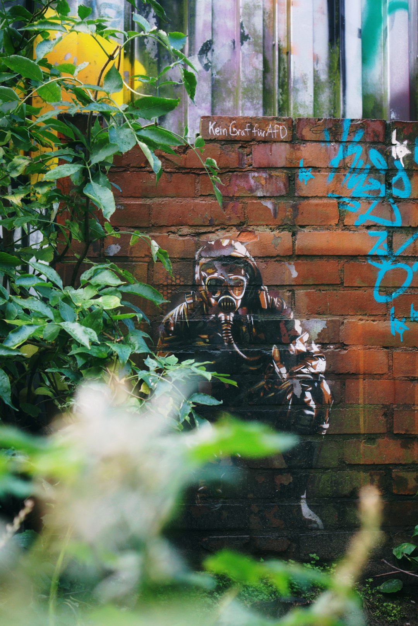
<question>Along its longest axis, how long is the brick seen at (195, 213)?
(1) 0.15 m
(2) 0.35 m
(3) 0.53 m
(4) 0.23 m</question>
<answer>4</answer>
